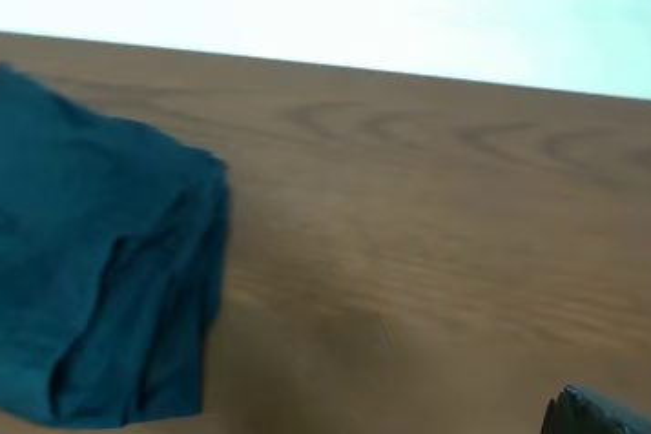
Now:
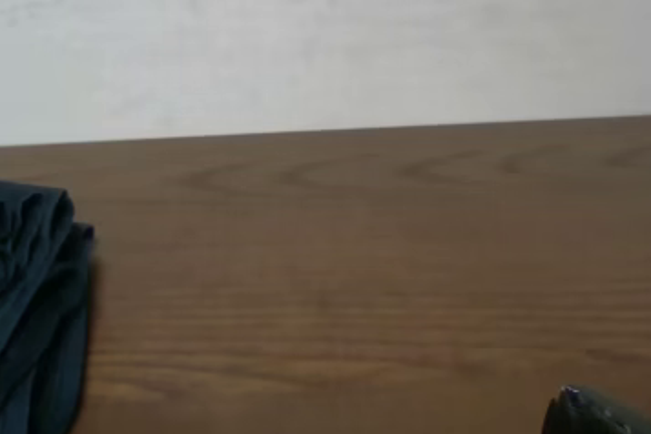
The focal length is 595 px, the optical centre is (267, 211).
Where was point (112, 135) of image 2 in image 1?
[238, 51]
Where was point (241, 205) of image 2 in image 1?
[332, 150]
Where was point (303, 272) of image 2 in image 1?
[366, 225]
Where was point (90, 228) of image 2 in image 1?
[225, 164]
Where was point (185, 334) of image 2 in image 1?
[282, 262]
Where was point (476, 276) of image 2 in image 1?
[483, 252]
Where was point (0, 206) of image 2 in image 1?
[185, 193]
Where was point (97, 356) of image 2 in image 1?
[228, 268]
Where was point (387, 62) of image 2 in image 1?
[478, 32]
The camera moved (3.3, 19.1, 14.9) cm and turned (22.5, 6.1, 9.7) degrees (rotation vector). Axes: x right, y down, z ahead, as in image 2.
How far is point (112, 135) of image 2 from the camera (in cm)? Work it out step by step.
Match in image 1: (238, 51)
Lens distortion: small
Corrected for the turn = (238, 51) rotated by (-22.5, -6.1, -9.7) degrees = (168, 300)
Disparity in y = 300 - 135 = 165 px
Pixels from centre = 300 - 211 = 89 px
Depth = (focal length × move down - pixels from centre × move ahead) / disparity = (595 × 19.1 - 89 × 14.9) / 165 = (11364.5 - 1326.1) / 165 = 10038.4 / 165 = 60.8 cm
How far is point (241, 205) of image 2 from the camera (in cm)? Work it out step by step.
Match in image 1: (332, 150)
Lens distortion: small
Corrected for the turn = (332, 150) rotated by (-22.5, -6.1, -9.7) degrees = (278, 383)
Disparity in y = 383 - 205 = 178 px
Pixels from centre = 383 - 211 = 172 px
Depth = (focal length × move down - pixels from centre × move ahead) / disparity = (595 × 19.1 - 172 × 14.9) / 178 = (11364.5 - 2562.8) / 178 = 8801.7 / 178 = 49.4 cm
